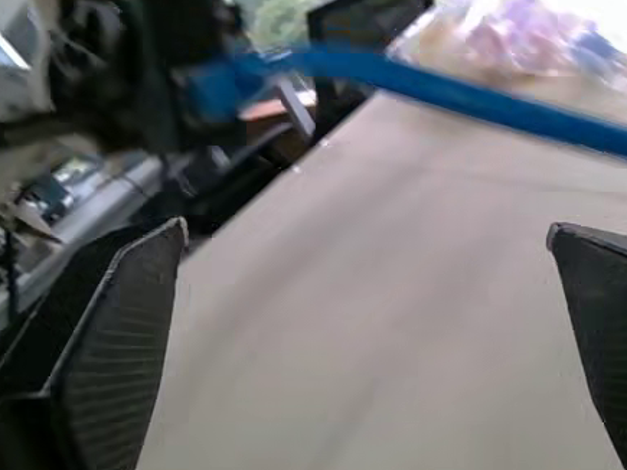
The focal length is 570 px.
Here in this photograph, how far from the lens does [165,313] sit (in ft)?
0.294

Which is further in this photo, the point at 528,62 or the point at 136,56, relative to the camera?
the point at 528,62

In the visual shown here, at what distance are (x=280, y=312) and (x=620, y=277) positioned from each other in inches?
14.17

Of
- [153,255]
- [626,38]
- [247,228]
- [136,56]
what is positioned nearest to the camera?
[153,255]

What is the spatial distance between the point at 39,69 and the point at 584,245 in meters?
0.227

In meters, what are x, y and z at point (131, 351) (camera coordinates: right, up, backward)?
(-0.024, -0.015, -0.075)

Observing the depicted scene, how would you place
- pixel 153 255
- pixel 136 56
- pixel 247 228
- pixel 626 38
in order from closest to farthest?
pixel 153 255
pixel 136 56
pixel 626 38
pixel 247 228

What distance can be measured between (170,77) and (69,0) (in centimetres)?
8.9

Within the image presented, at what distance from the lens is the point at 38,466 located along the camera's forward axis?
6.0cm

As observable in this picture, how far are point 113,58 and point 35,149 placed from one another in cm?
11.8

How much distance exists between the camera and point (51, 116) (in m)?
0.218

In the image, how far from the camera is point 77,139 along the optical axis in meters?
0.231

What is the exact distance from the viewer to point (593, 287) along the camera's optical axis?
88 millimetres

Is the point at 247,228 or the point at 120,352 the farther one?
the point at 247,228

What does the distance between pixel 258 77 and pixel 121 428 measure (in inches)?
4.48

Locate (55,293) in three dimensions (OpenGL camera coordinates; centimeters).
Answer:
(-3.2, -0.7, -7.0)

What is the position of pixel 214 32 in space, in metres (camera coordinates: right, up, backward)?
(-0.029, 0.060, -0.166)

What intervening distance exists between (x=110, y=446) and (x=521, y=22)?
486 millimetres

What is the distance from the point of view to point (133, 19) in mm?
171

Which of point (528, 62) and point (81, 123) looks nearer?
point (81, 123)

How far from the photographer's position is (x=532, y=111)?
0.103 m

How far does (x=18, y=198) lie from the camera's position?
0.987 ft

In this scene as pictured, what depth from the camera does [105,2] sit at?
0.186 m
